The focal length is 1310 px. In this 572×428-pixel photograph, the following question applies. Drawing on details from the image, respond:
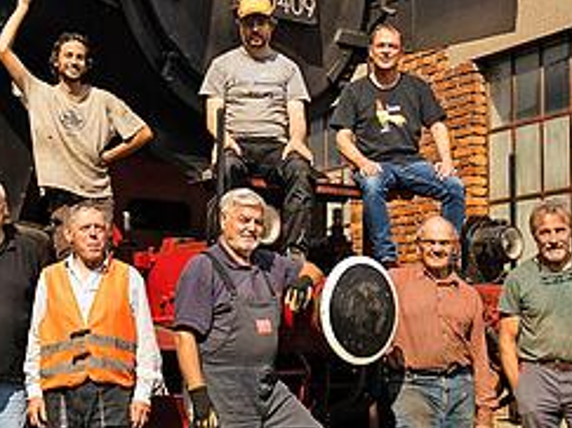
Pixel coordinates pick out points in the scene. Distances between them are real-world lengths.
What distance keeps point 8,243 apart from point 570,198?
5.14m

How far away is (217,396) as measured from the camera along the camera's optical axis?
542 cm

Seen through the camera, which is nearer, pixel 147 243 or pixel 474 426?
pixel 474 426

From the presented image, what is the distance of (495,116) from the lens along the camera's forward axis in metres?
10.7

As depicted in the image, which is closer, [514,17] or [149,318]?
[149,318]

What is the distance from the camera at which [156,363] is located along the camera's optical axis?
5569mm

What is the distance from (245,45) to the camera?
612 centimetres

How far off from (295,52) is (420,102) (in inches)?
33.0

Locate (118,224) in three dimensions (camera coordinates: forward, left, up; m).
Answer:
(6.66, 0.85, -0.05)

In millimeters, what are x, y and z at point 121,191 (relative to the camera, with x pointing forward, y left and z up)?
(6784, 857, 116)

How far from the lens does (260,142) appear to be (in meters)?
6.04

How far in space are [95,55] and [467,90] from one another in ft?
15.8

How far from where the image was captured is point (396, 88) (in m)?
6.32

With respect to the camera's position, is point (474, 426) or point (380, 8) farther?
point (380, 8)

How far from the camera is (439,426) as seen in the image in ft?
18.6

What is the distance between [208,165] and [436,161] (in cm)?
117

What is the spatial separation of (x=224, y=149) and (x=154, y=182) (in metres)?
1.15

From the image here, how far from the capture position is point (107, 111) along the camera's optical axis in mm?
6129

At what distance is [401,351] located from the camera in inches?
224

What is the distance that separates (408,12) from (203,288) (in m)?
2.53

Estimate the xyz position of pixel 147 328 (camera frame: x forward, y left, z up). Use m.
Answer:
(5.61, 0.60, -0.49)
